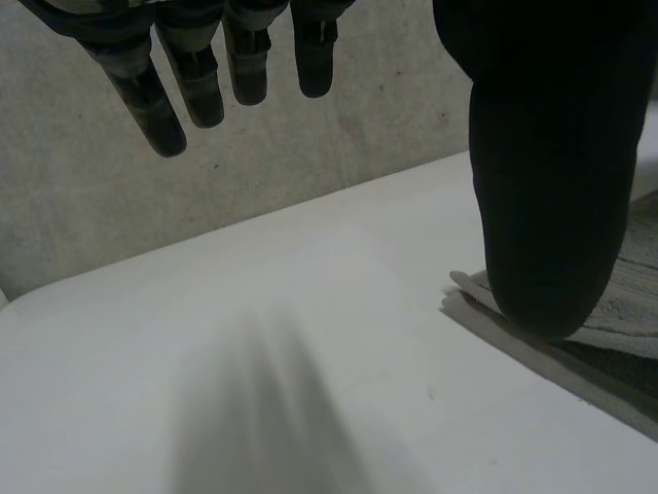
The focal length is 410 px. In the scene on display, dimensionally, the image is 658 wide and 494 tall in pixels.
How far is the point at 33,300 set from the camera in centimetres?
57.0

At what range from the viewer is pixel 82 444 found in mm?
268

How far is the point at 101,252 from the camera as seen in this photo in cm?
63.4

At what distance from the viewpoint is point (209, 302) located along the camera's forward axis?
0.42 m

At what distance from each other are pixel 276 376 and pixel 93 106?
1.677ft

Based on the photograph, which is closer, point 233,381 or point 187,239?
point 233,381

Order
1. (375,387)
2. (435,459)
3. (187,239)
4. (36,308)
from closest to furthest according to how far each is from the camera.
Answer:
(435,459) → (375,387) → (36,308) → (187,239)

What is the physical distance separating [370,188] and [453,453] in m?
0.52

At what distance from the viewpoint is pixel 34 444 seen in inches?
10.97

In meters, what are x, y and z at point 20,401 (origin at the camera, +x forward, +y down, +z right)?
(0.332, 0.126, -0.258)

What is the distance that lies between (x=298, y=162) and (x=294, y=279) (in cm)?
32.1

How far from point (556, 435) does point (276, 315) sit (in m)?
0.23

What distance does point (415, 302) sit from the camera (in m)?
0.33

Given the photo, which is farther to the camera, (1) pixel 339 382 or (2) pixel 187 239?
(2) pixel 187 239

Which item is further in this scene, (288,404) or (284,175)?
(284,175)

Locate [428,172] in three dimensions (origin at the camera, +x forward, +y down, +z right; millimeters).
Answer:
(699, -135, 170)

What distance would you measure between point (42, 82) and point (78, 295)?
0.974 feet

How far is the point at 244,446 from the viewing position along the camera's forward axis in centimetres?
23.8

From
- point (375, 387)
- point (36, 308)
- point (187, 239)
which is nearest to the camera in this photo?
point (375, 387)

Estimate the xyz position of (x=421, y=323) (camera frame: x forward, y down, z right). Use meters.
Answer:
(0.306, 0.056, 0.069)

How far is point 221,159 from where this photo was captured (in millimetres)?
650

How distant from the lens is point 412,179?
679 millimetres

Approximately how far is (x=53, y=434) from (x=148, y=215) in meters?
0.41
